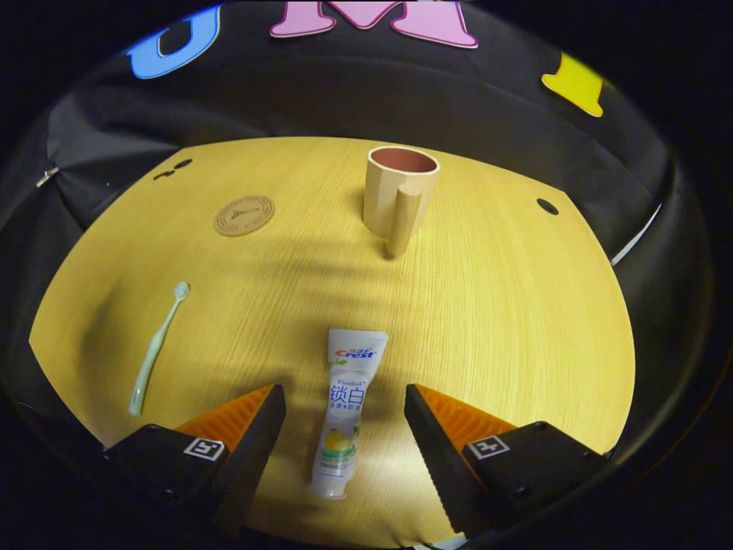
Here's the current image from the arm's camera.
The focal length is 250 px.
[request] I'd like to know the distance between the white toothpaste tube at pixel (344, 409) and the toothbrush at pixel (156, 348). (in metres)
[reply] 0.207
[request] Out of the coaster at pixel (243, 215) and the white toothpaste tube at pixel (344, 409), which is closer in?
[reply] white toothpaste tube
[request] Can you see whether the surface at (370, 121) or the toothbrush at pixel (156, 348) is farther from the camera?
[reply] surface at (370, 121)
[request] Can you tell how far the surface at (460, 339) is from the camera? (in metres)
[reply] 0.217
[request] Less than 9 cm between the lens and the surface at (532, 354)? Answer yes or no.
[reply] No
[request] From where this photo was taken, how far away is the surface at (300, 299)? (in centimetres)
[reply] 23.4
